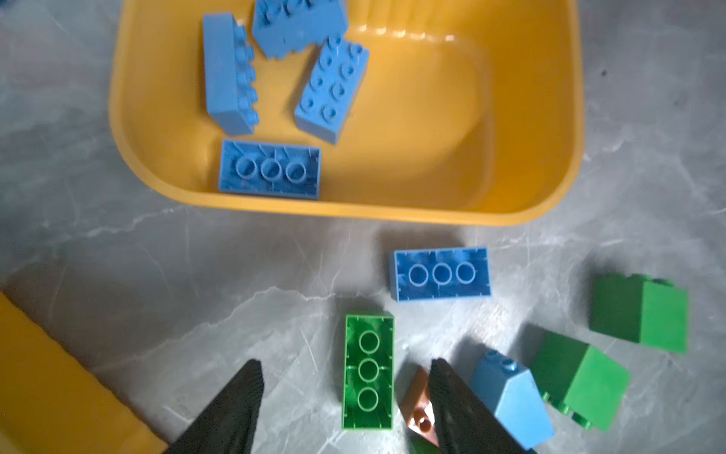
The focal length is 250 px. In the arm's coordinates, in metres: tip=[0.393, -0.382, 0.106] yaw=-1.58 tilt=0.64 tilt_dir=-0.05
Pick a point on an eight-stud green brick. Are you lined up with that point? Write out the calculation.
Eight-stud green brick: at (369, 330)
Spot straight below the gripper: (343, 331)
Error right in the picture ~ 0.017 m
Error up in the picture ~ 0.002 m
Picture right, in the arm's axes = (cos(yaw), sin(yaw)) = (cos(-1.58), sin(-1.58)) = (-0.009, -1.000)
Picture up, in the arm's axes = (-sin(yaw), cos(yaw)) = (1.000, -0.009)
Move = error right * picture right + error up * picture up = 0.017 * (-0.009, -1.000) + 0.002 * (1.000, -0.009) = (0.002, -0.017) m
New position = tip + move = (0.393, -0.382) + (0.002, -0.017) = (0.395, -0.399) m
Length of the move = sqrt(0.002**2 + (-0.017)**2) = 0.017 m
Lined up (within 0.02 m)? 0.017 < 0.02, so yes
